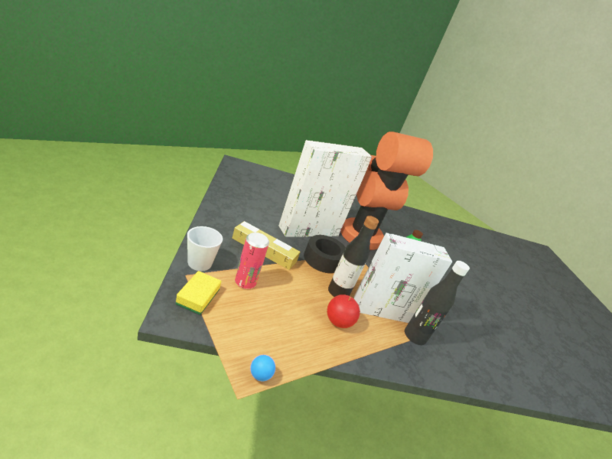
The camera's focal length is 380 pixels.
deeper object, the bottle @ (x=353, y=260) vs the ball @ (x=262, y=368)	bottle
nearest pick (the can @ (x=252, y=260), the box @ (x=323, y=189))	can
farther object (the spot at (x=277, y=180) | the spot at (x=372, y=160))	spot at (x=277, y=180)
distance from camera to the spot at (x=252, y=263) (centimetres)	84.5
